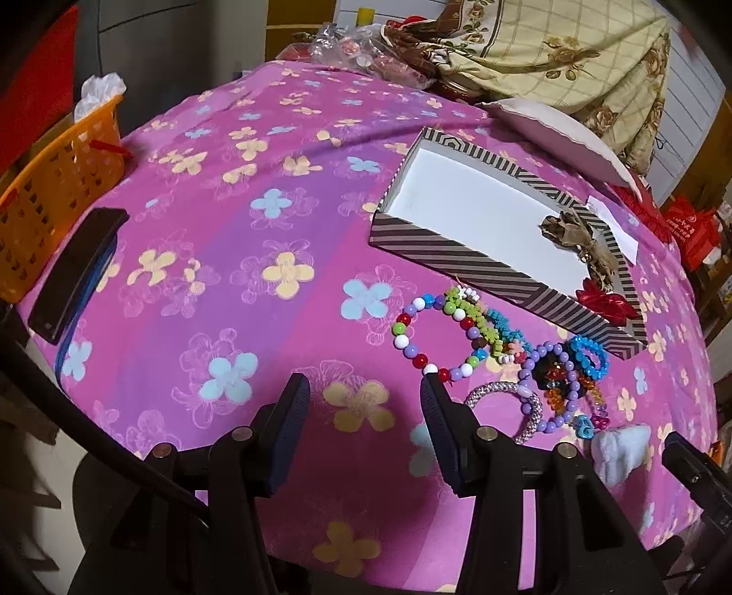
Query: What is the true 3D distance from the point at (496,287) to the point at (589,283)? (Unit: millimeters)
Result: Roughly 160mm.
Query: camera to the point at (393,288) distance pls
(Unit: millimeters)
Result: Roughly 217mm.
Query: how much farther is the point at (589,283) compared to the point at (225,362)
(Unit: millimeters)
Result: Roughly 94mm.
